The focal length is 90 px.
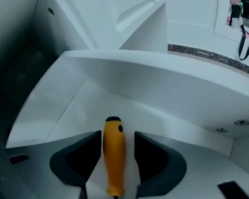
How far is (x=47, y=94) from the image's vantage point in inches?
5.12

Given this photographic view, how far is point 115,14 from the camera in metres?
0.110

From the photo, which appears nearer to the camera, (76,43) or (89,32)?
(89,32)

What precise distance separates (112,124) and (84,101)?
89 millimetres

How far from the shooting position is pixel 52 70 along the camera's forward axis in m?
0.124

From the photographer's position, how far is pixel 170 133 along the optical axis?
0.331 feet

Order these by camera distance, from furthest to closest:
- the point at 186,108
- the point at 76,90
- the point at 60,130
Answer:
the point at 76,90, the point at 60,130, the point at 186,108

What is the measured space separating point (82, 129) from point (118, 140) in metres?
0.072

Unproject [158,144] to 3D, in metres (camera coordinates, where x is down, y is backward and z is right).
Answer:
(0.039, -0.071, 0.029)

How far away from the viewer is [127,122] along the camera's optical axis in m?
0.124

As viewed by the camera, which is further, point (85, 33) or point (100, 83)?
point (100, 83)

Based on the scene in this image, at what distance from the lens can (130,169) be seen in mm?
102

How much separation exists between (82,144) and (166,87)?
0.084 m

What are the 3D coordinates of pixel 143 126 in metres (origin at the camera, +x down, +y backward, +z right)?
(0.036, -0.115, 0.026)

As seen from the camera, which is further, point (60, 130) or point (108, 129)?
point (60, 130)

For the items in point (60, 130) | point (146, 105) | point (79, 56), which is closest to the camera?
point (79, 56)

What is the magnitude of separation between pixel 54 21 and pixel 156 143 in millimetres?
213

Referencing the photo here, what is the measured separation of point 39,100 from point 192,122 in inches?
9.57

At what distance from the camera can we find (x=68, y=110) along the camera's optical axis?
0.560ft

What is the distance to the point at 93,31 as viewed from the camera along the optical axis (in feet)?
0.314

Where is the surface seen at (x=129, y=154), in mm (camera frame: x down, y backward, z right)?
(71, -106, 8)

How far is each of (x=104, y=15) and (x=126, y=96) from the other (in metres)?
0.134

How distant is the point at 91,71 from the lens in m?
0.124
